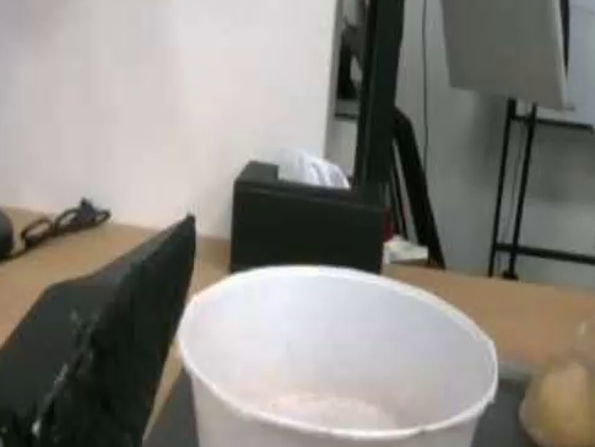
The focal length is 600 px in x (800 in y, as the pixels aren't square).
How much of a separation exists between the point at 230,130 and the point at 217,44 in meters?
0.092

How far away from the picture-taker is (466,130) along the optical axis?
3.007 meters

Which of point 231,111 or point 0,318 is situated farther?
point 231,111

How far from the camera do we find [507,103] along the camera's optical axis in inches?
113.73

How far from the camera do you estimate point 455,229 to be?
310.8 cm

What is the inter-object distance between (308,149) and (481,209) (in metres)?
2.385

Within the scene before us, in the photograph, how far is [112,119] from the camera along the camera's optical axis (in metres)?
0.909

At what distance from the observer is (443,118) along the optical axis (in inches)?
118.51

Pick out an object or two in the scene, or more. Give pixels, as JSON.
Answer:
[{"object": "bowl", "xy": [336, 413]}]

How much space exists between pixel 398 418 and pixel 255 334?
132 millimetres

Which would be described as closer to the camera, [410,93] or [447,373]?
[447,373]

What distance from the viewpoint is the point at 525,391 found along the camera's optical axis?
58.2 centimetres

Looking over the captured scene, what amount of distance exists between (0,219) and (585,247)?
2944mm

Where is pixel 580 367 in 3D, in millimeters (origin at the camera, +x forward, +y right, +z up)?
(510, 259, -98)

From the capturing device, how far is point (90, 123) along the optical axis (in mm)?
913

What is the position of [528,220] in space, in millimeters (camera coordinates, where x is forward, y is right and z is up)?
(3040, 1232, 16)

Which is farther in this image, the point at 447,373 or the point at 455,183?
the point at 455,183

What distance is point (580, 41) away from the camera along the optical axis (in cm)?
274.4
